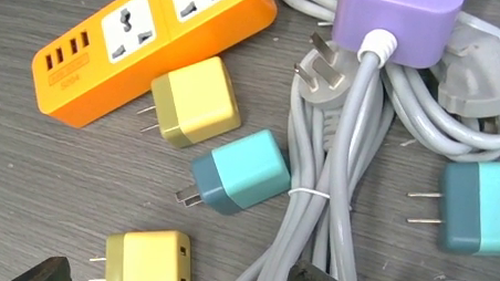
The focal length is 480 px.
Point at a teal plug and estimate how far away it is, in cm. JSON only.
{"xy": [240, 172], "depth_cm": 24.0}
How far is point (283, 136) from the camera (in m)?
0.278
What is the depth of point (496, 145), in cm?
21.3
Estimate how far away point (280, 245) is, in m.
0.239
